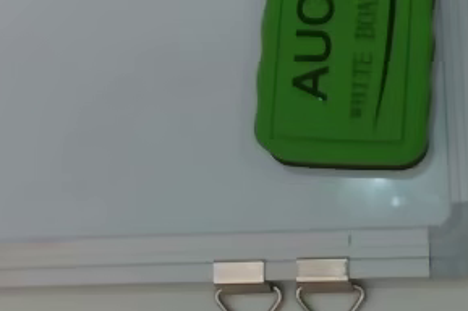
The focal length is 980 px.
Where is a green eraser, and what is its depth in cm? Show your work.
Position in the image: (348, 12)
Endpoints: (266, 4), (433, 14)
Span in the image = sqrt((433 - 266)**2 + (14 - 4)**2) = 167 px
Actual span ~ 5.6 cm
Depth = focal length * actual span / span in the image = 980 * 5.6 / 167 = 32.9 cm
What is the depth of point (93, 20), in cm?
37.6
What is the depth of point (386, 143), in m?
0.324
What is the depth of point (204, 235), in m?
0.354
